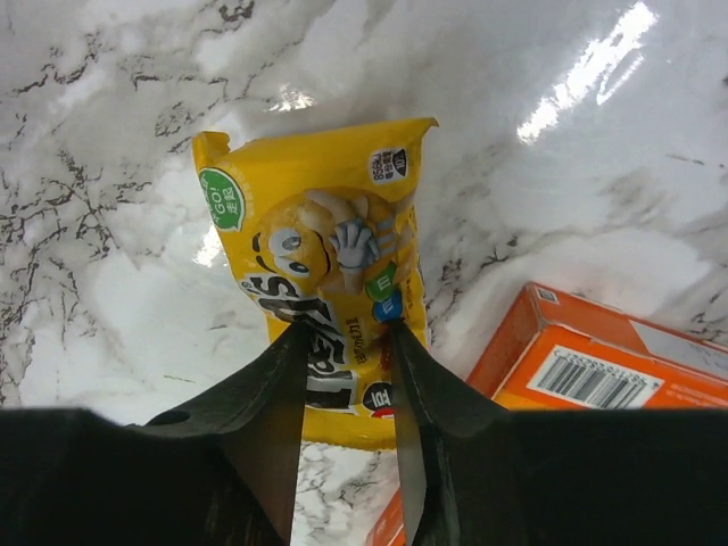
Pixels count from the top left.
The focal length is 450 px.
- Would the NumPy slice img[:, img.shape[1] // 2:] include the orange pack?
- yes
- If the camera were pointing due north, would the orange pack be east or west of the yellow packet seen at (314, 218)?
- east
